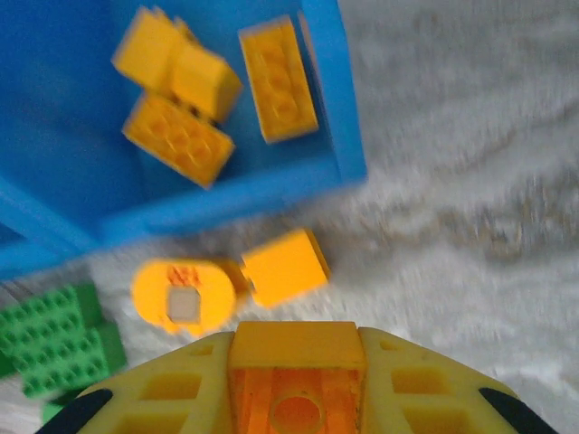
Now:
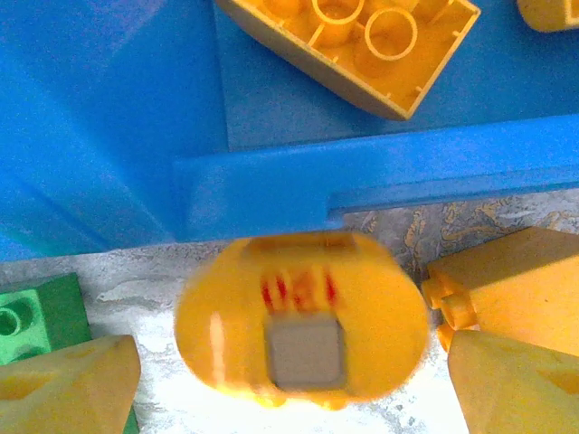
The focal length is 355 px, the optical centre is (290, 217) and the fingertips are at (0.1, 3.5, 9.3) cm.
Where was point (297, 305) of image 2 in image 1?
[182, 282]
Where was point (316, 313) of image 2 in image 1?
[189, 287]
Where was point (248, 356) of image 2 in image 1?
[160, 305]
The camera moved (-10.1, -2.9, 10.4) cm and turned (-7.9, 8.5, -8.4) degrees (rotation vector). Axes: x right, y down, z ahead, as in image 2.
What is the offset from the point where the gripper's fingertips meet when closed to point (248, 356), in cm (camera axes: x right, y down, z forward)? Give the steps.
Same point in image 1: (160, 305)
Lens distortion: small
With the camera's turn undone = (160, 305) rotated by (7.9, -8.5, 8.4) degrees = (91, 234)
Disparity in x = 91 - 248 = -157 px
Pixels from centre = 91 - 290 = -199 px
Depth = (focal length × move right - pixels from centre × move ahead) / disparity = (355 × (-10.1) - (-199) × 10.4) / (-157) = (-3585.5 - (-2069.6)) / (-157) = -1515.9 / (-157) = 9.7 cm
Right of the camera = (x - centre x) × depth / focal length = (248 - 290) × 9.7 / 355 = -1.1 cm
Down from the camera = (y - centre y) × depth / focal length = (356 - 217) × 9.7 / 355 = 3.8 cm
Offset = (right, down, depth) - fingertips = (-1.1, 3.8, 9.7) - (0.1, 3.5, 9.3) = (-1.2, 0.3, 0.4) cm
Between the fingers? yes
